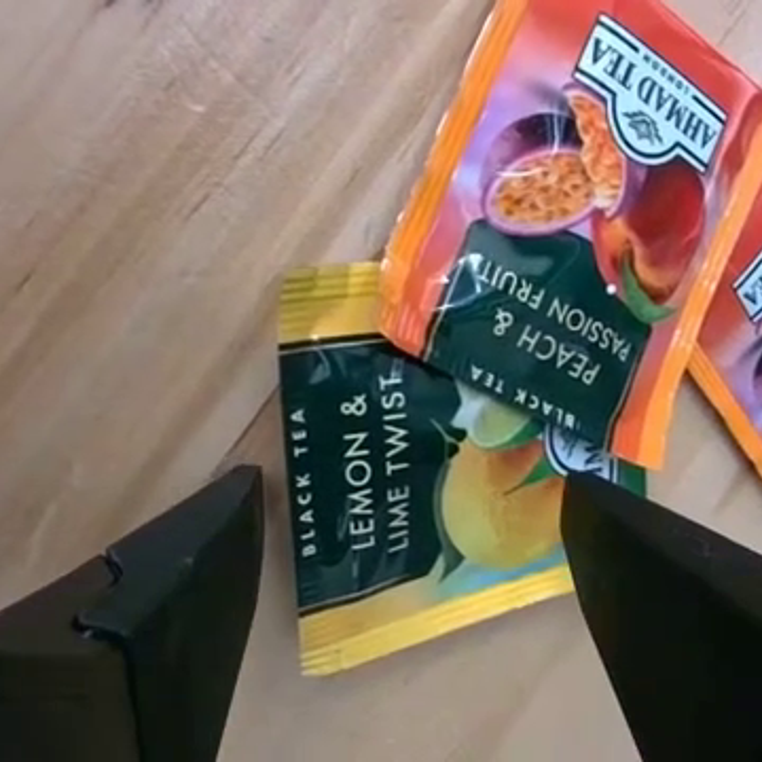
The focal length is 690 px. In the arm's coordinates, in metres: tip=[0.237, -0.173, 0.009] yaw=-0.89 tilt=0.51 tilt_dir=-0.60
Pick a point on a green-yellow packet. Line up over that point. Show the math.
Green-yellow packet: at (428, 468)
Where the gripper would land: (409, 494)
Gap right in the picture: about 0.005 m
Gap up in the picture: about 0.004 m
Picture right, in the arm's axes = (cos(yaw), sin(yaw)) = (cos(-0.89), sin(-0.89)) = (0.629, -0.777)
Picture up, in the arm's axes = (-sin(yaw), cos(yaw)) = (0.777, 0.629)
Move = gap right * picture right + gap up * picture up = 0.005 * (0.629, -0.777) + 0.004 * (0.777, 0.629) = (0.006, -0.001) m
Target = tip + move = (0.237, -0.173) + (0.006, -0.001) = (0.243, -0.174) m
Distance to move = sqrt(0.006^2 + (-0.001)^2) = 0.006 m
Lined up before moving (within 0.02 m)? 0.006 < 0.02, so yes
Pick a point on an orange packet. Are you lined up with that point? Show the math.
Orange packet: at (610, 136)
Where the gripper would land: (409, 494)
Gap right in the picture: about 0.037 m
Gap up in the picture: about 0.059 m
Picture right, in the arm's axes = (cos(yaw), sin(yaw)) = (cos(-0.89), sin(-0.89)) = (0.629, -0.777)
Picture up, in the arm's axes = (-sin(yaw), cos(yaw)) = (0.777, 0.629)
Move = gap right * picture right + gap up * picture up = 0.037 * (0.629, -0.777) + 0.059 * (0.777, 0.629) = (0.069, 0.008) m
Target = tip + move = (0.237, -0.173) + (0.069, 0.008) = (0.306, -0.165) m
Distance to move = sqrt(0.069^2 + 0.008^2) = 0.069 m
Lined up (within 0.02 m)? 0.069 >= 0.02, so no
